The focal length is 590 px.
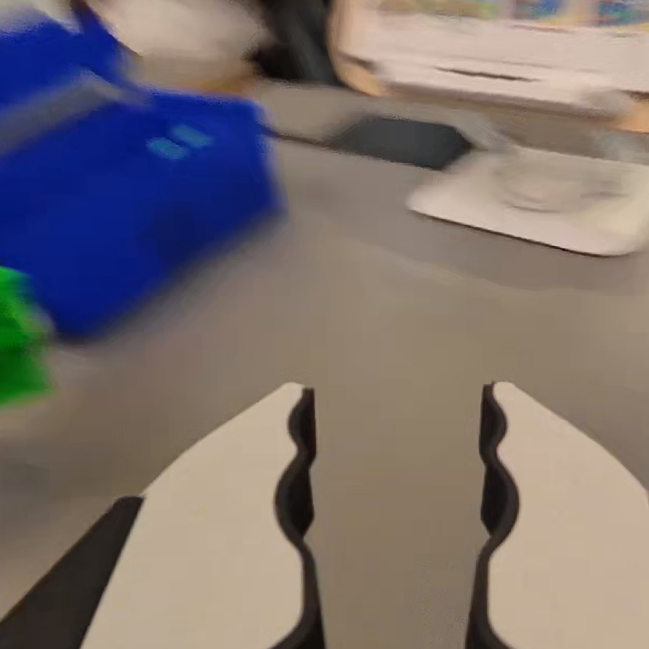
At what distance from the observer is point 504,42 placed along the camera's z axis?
1.502 feet

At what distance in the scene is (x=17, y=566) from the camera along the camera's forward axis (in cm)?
36.1

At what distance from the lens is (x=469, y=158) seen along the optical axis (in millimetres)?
695

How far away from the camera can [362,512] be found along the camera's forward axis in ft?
1.077

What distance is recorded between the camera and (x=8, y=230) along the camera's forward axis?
690mm

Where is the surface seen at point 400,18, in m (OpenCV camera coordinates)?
(0.068, -0.240, 0.527)

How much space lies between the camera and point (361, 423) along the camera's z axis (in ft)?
1.280

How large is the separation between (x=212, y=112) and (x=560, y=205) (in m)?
0.378

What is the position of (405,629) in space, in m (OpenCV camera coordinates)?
(0.040, 0.149, 0.262)

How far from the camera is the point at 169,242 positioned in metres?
0.600

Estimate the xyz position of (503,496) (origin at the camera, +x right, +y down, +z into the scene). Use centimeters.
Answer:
(2.9, 2.8, 8.9)

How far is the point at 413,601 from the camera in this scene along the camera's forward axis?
0.273m

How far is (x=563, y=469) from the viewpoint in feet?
0.300
